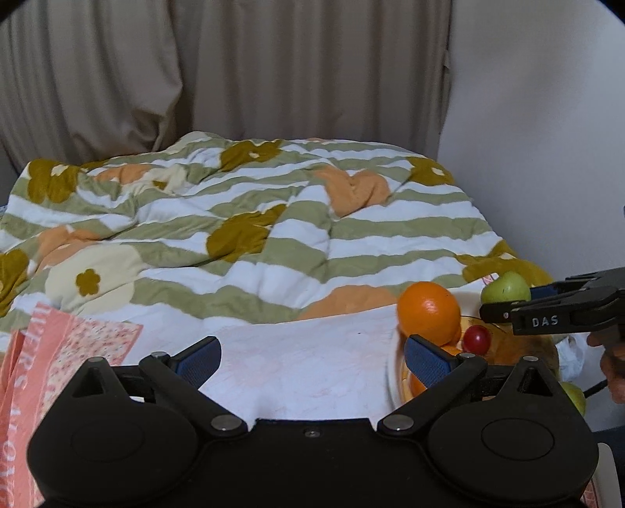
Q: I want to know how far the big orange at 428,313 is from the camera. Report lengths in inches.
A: Approx. 8.7 in
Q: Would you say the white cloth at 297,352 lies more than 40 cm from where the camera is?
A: No
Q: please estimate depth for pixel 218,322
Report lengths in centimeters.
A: Approx. 45.9 cm
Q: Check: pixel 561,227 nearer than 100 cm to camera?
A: Yes
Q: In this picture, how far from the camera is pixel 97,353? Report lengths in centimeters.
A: Approx. 25.0 cm
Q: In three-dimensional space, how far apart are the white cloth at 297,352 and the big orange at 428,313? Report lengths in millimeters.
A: Approx. 128 mm
